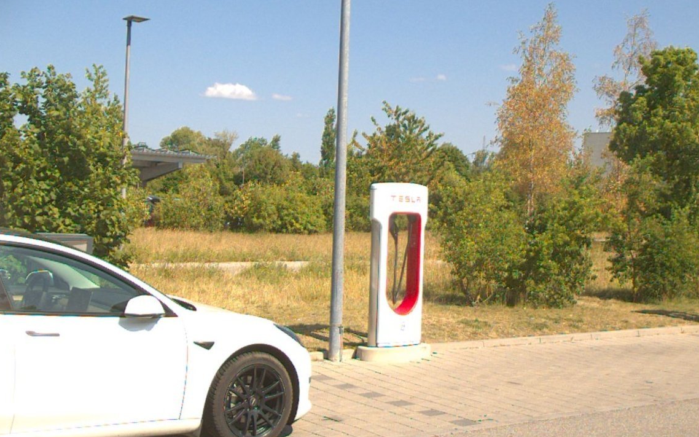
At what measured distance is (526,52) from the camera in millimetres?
40431

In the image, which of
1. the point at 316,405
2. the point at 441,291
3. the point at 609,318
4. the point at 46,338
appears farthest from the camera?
the point at 441,291

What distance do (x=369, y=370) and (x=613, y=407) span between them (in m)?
2.40

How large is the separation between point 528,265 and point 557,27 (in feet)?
88.8

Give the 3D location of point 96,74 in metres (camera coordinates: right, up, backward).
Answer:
(-8.56, 4.62, -33.23)

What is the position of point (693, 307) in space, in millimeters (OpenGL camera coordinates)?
(5741, -1420, -16765)

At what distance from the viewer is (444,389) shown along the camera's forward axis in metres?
9.29

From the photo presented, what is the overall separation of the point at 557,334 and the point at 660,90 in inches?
546

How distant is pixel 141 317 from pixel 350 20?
509cm

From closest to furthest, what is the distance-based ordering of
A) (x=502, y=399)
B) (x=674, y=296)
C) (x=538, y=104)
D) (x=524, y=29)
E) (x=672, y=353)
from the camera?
(x=502, y=399) < (x=672, y=353) < (x=674, y=296) < (x=538, y=104) < (x=524, y=29)

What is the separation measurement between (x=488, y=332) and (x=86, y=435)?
732 centimetres

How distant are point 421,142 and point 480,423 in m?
34.9

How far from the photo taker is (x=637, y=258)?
17.3m

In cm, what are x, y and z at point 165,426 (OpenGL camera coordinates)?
(-119, -128, -636)

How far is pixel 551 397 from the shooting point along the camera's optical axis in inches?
358

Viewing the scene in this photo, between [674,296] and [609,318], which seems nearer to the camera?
[609,318]

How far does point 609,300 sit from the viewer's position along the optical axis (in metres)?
17.6

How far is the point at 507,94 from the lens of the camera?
35960mm

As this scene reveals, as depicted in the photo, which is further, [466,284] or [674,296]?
[674,296]

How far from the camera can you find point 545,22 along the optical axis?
1590 inches

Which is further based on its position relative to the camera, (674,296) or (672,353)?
(674,296)

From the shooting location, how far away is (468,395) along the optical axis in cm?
902

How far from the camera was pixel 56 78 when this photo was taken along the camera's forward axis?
36.4 ft
